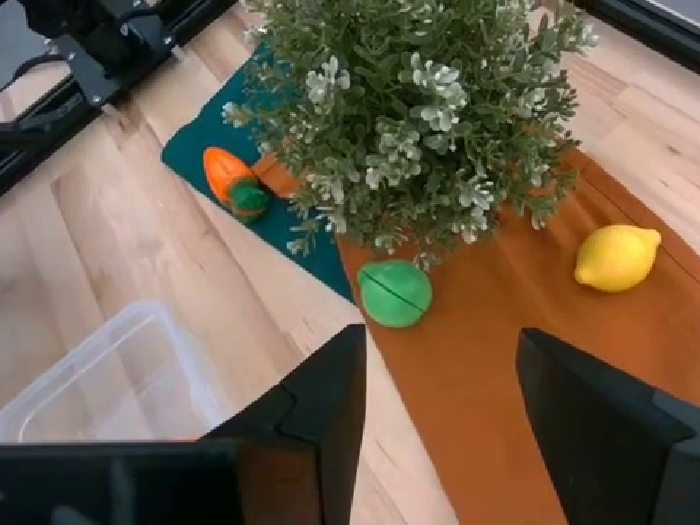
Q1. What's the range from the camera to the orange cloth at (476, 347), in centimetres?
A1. Approximately 33.2 cm.

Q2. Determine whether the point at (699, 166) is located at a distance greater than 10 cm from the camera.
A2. yes

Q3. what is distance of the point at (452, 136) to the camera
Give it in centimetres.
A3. Roughly 21.0 cm from the viewpoint.

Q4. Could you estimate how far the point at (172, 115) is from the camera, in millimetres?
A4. I'd say 553 mm.

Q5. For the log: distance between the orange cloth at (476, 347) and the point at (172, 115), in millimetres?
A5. Straight line: 429 mm.

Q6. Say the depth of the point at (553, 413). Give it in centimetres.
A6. The point at (553, 413) sits about 8.5 cm away.

